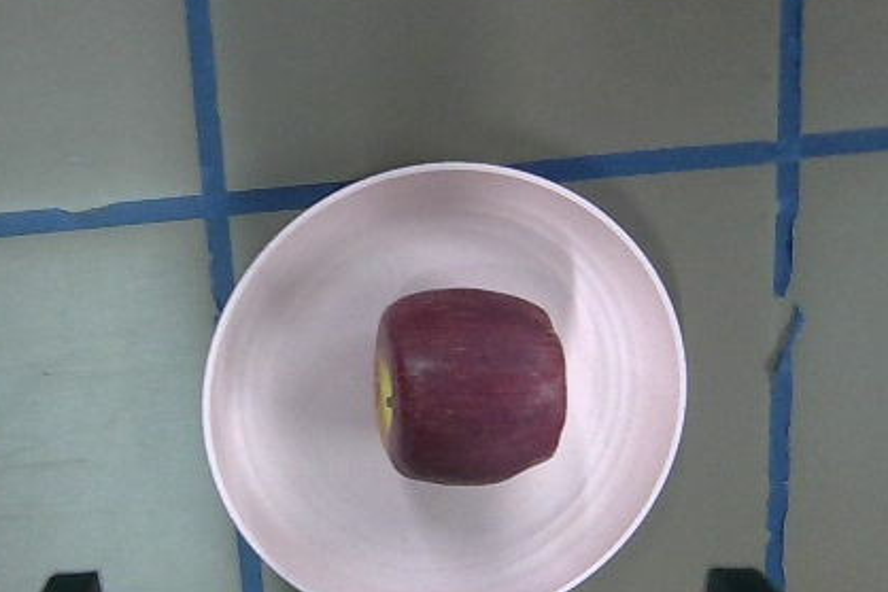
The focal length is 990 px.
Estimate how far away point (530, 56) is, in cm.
40.4
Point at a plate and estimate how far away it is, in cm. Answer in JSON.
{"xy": [385, 548], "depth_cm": 44.0}
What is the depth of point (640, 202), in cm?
41.9
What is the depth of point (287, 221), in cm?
41.5
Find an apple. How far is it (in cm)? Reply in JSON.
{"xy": [470, 368], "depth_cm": 35.0}
